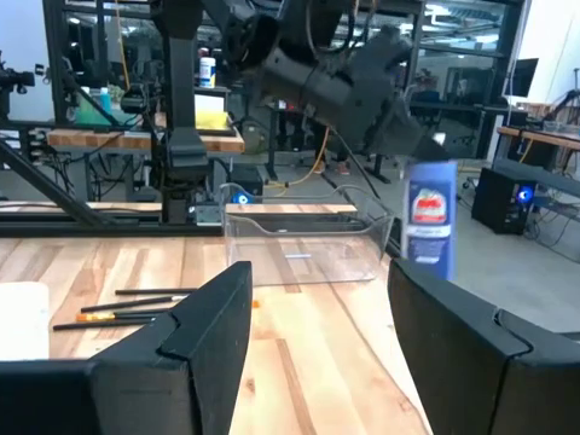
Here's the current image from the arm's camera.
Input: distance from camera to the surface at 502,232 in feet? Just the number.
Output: 10.7
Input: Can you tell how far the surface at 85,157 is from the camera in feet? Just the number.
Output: 5.0
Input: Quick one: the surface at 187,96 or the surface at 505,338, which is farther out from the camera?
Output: surface at 187,96
